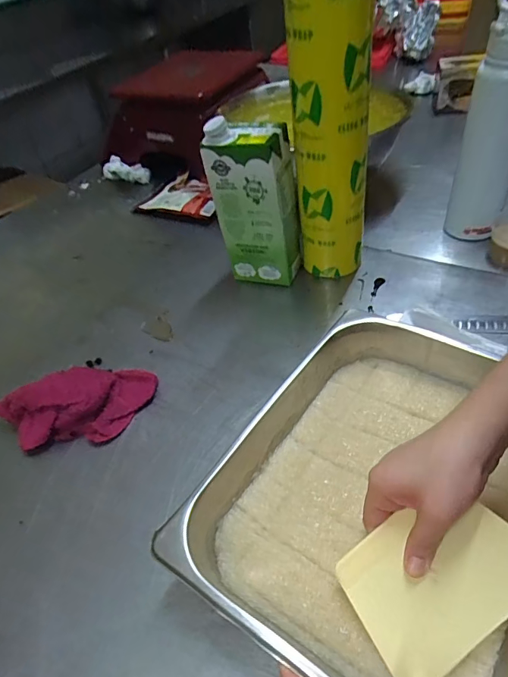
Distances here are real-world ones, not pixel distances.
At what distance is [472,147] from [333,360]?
45.6 centimetres

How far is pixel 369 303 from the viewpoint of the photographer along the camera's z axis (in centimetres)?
59.0

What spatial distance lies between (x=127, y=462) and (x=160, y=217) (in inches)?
20.14

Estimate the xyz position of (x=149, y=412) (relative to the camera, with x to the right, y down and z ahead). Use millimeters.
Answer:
(-122, 90, 500)

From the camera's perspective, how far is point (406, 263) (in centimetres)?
65.3

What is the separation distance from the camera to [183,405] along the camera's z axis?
0.503 meters

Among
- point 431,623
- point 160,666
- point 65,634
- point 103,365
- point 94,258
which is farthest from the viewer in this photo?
point 94,258

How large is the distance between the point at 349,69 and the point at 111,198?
24.46 inches

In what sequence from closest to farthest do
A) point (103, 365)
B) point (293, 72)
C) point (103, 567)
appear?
point (103, 567) < point (293, 72) < point (103, 365)

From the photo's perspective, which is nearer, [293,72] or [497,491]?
[497,491]

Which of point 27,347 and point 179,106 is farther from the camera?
point 179,106

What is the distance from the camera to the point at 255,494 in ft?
1.228

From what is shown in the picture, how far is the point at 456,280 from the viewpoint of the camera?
0.600 meters

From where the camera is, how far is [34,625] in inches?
13.71

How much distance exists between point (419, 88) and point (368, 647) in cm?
138.0

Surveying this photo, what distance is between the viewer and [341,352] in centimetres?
46.4

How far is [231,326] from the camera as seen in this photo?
0.596 m

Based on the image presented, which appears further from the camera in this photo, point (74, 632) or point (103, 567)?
point (103, 567)

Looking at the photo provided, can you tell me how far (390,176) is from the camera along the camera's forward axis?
86.3 cm

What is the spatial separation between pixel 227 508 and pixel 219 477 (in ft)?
0.099

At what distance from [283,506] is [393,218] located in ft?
1.911

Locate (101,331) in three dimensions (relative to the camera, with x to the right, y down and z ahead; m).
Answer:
(-0.214, -0.006, 0.618)

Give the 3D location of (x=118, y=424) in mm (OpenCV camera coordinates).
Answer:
(-155, 101, 490)
